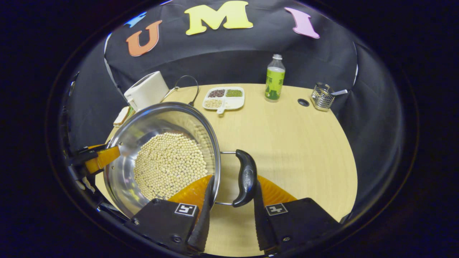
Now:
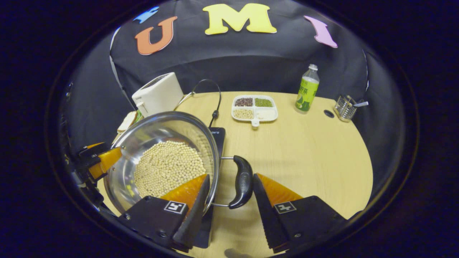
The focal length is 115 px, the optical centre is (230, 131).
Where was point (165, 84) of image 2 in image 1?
[151, 82]
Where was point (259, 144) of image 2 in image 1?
[221, 129]
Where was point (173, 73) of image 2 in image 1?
[158, 72]
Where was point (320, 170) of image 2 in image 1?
[280, 154]
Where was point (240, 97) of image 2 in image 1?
[214, 89]
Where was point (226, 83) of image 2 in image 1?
[207, 78]
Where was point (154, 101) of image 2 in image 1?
[143, 97]
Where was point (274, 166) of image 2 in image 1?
[231, 147]
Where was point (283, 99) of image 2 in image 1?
[254, 89]
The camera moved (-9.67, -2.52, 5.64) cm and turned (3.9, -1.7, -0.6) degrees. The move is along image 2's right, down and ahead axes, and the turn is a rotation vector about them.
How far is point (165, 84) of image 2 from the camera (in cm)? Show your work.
In image 1: (151, 82)
Lens distortion: too large to triangulate
Depth by eye ~ 36.6 cm
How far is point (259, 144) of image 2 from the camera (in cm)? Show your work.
In image 1: (221, 129)
Lens distortion: small
Without the rotation = (221, 129) rotated by (-3.9, 1.7, 0.6) degrees = (224, 137)
Shift in x = 224 - 259 = -35 px
Pixels from centre = 224 - 230 = -6 px
Depth = (focal length * move right - pixels from centre * move ahead) / shift = (115 * (-9.67) - (-6) * 5.64) / (-35) = (-1112.05 - (-33.84)) / (-35) = -1078.21 / (-35) = 30.8 cm
